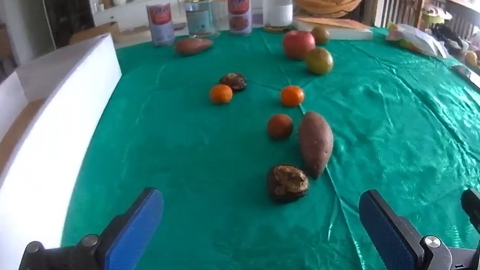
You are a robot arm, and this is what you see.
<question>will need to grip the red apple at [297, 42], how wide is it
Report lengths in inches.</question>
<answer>Somewhere near 2.6 in.</answer>
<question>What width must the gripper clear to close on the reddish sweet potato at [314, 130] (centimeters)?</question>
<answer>I'd estimate 3.7 cm.</answer>
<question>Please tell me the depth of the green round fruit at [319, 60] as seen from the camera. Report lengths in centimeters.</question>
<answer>Close to 40.6 cm.</answer>
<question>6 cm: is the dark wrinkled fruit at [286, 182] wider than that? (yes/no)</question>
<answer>No.</answer>
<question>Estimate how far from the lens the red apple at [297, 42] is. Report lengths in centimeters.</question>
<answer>Estimated at 44.9 cm.</answer>
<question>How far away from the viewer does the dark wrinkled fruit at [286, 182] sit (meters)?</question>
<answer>It's 0.213 m away.</answer>
